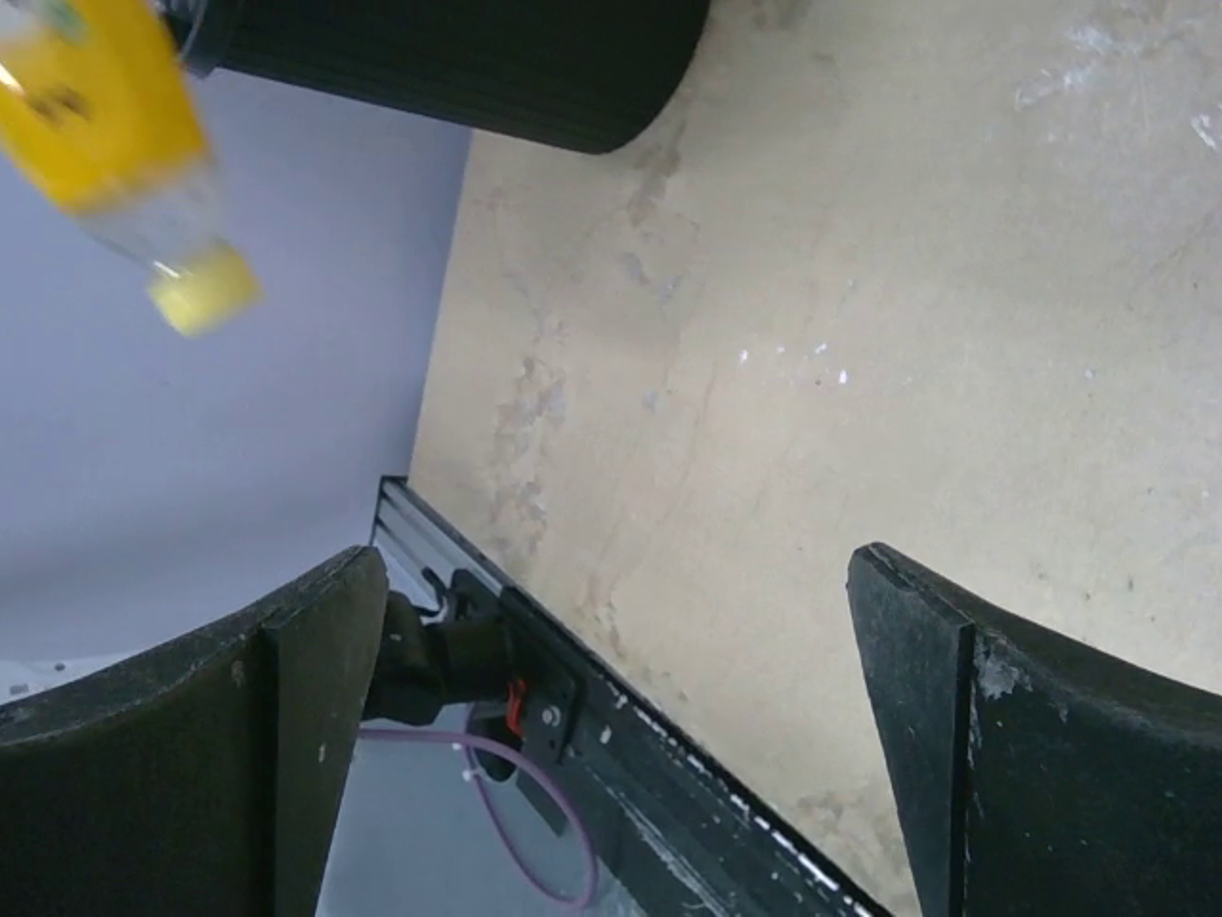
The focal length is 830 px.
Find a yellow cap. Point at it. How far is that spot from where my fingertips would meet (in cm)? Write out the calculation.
Where the fingertips would meet: pixel (616, 557), depth ≈ 15.0 cm
Yellow cap: pixel (207, 291), depth ≈ 25.6 cm
Forward = object depth - fingertip depth = 25.6 - 15.0 = 10.6 cm
Right of the fingertips ≈ -12.9 cm
Down from the fingertips ≈ -7.2 cm
Distance = sqrt(forward^2 + right^2 + down^2) = sqrt(10.6^2 + (-12.9)^2 + (-7.2)^2) = 18.2 cm
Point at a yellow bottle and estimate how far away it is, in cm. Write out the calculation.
Position in the image: (60, 71)
Opposite edges: (32, 178), (172, 49)
Size in the image = sqrt((172 - 32)^2 + (178 - 49)^2) = 190 px
Real size ≈ 5.6 cm
Depth = focal length * real size / size in the image = 830 * 5.6 / 190 = 24.5 cm
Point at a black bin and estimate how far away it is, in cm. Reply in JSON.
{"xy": [550, 71], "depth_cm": 48.3}
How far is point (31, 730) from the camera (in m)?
0.07
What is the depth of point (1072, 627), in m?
0.33
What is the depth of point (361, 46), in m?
0.42
